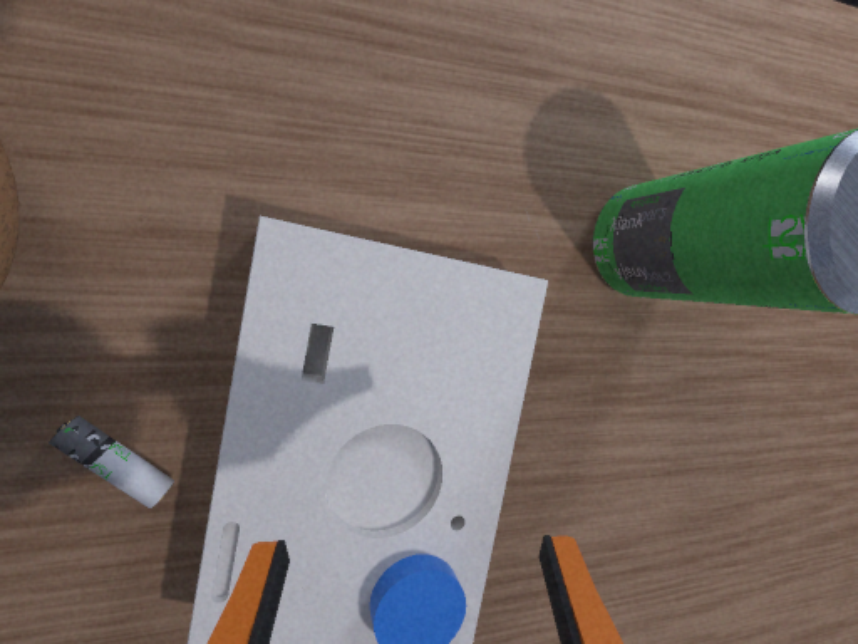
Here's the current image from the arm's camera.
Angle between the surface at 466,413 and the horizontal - 0 deg
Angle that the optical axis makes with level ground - 72 deg
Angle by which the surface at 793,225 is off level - 90 deg
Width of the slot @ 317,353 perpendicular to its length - 10 millimetres
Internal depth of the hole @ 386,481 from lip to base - 6 millimetres
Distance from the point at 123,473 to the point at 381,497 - 113 millimetres
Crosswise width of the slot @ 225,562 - 7 millimetres
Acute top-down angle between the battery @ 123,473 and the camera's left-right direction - 45 deg
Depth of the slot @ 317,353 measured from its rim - 16 millimetres
